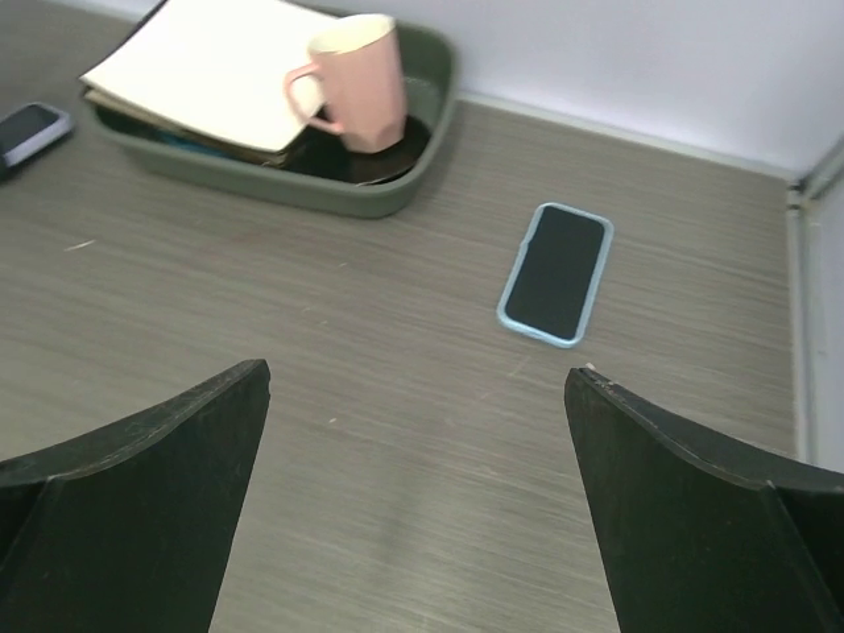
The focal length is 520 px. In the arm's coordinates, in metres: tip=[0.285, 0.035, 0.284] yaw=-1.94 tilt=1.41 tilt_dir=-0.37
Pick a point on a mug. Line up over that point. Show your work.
Mug: pixel (356, 60)
Going straight down, the gripper lands at: (409, 525)
Error right in the picture ≈ -0.056 m
Error up in the picture ≈ 0.364 m
Picture right, in the arm's axes = (cos(yaw), sin(yaw)) = (cos(-1.94), sin(-1.94)) = (-0.361, -0.933)
Picture up, in the arm's axes = (-sin(yaw), cos(yaw)) = (0.933, -0.361)
Move = error right · picture right + error up · picture up = -0.056 · (-0.361, -0.933) + 0.364 · (0.933, -0.361) = (0.360, -0.079) m
Goal = tip + move = (0.285, 0.035) + (0.360, -0.079) = (0.645, -0.044) m
Length of the move = √(0.360² + (-0.079)²) = 0.369 m
Lined up before the move (within 0.02 m)? 0.369 ≥ 0.02, so no
